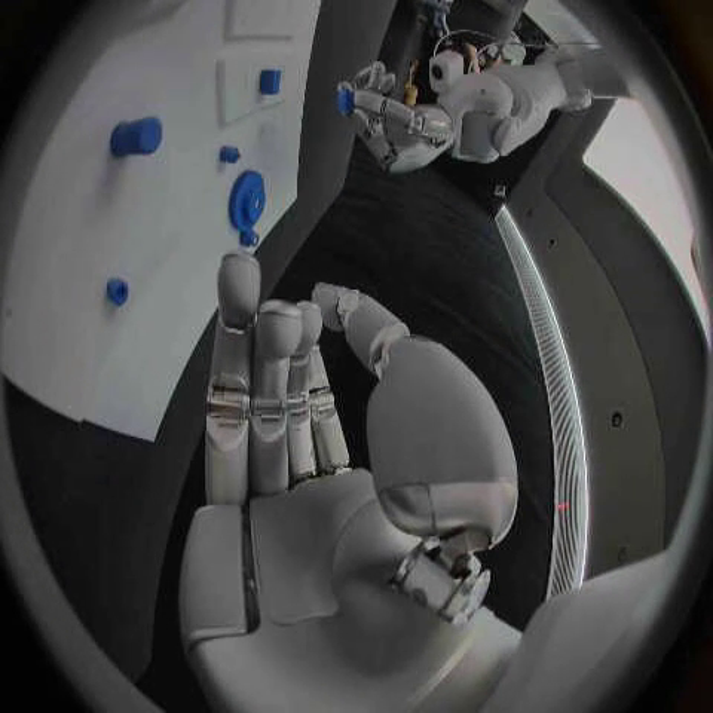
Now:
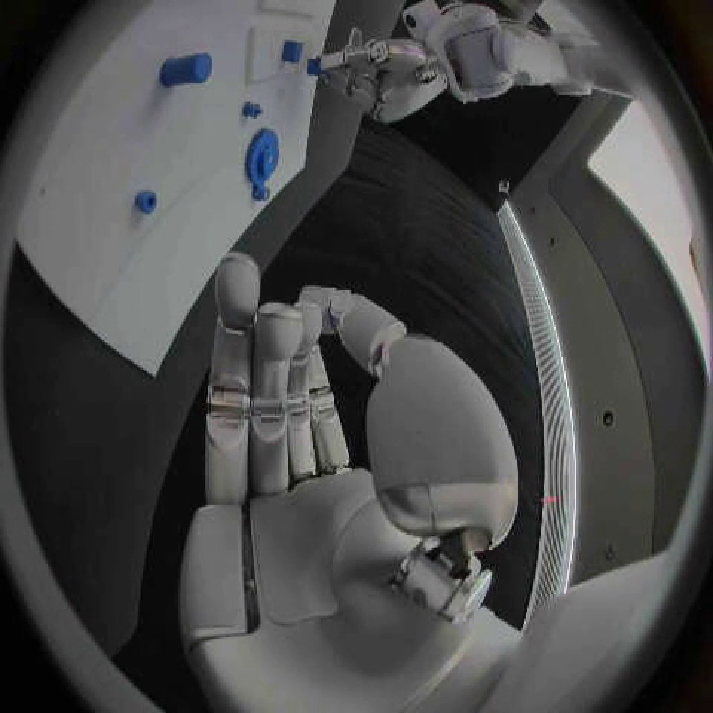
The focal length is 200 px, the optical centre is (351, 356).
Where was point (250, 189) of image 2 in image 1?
[237, 237]
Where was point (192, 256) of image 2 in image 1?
[179, 321]
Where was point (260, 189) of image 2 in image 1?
[248, 235]
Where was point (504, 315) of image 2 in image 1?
[507, 322]
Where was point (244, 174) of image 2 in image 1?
[228, 223]
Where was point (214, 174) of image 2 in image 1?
[194, 233]
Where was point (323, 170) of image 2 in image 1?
[316, 198]
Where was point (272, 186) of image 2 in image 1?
[261, 229]
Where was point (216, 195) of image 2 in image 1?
[198, 254]
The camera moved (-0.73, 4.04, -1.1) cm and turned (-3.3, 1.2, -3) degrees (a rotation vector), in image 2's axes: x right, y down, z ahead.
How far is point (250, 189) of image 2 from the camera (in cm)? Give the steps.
In image 1: (237, 237)
Lens distortion: too large to triangulate
Depth by eye ~ 21.9 cm
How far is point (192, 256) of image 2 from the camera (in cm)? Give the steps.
In image 1: (179, 321)
Lens distortion: too large to triangulate
Depth by eye ~ 16.8 cm
